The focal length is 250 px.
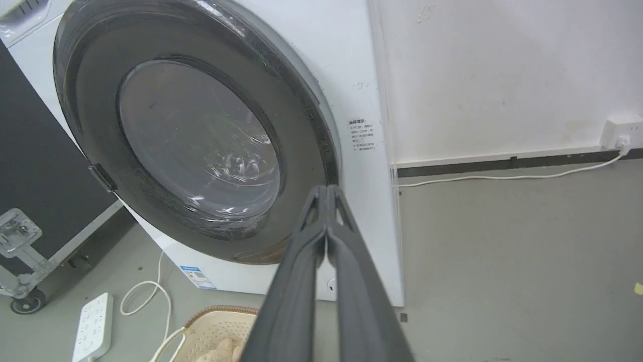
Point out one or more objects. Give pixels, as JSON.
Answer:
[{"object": "wall socket", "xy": [620, 131]}]

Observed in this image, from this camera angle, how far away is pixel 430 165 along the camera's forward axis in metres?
0.909

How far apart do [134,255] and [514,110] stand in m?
1.515

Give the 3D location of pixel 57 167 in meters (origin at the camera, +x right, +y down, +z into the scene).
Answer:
(-0.994, -0.039, 0.888)

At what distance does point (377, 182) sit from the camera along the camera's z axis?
0.364 m

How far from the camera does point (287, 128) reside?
30.7cm

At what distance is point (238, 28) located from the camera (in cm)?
25.0

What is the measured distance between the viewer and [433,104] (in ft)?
2.584

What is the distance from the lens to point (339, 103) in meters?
0.308

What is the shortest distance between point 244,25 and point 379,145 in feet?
0.682

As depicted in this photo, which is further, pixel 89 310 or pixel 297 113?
pixel 89 310

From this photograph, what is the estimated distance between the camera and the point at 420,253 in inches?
27.23

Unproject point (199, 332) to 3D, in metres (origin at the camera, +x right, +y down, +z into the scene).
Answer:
(-0.268, 0.342, 0.533)

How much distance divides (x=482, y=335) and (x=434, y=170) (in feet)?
1.841

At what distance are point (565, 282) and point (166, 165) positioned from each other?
903mm

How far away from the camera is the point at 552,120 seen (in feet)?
2.411

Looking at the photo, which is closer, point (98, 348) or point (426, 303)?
point (426, 303)

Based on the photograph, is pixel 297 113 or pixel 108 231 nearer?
pixel 297 113
